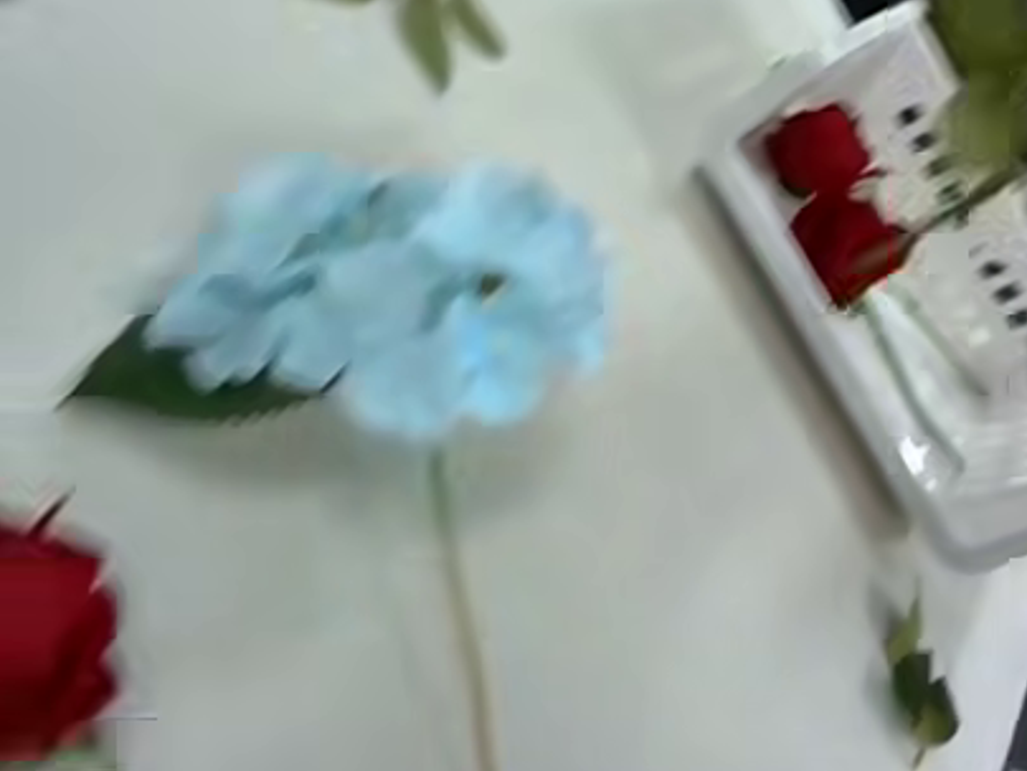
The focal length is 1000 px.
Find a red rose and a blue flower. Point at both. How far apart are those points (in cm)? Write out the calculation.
Red rose: pixel (57, 627), depth ≈ 24.8 cm
Blue flower: pixel (406, 305), depth ≈ 32.3 cm
Offset in the image plane ≈ 11.0 cm
Depth offset = 32.3 - 24.8 = 7.5 cm
Total distance = √(offset in the image plane² + depth offset²) = √(11.0² + 7.5²) = 13.3 cm
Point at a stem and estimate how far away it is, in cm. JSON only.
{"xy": [439, 480], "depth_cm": 43.1}
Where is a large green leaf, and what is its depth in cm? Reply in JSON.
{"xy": [128, 374], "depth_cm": 32.7}
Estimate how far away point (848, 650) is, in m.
0.607
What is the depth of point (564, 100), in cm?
60.9
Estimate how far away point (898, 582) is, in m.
0.681
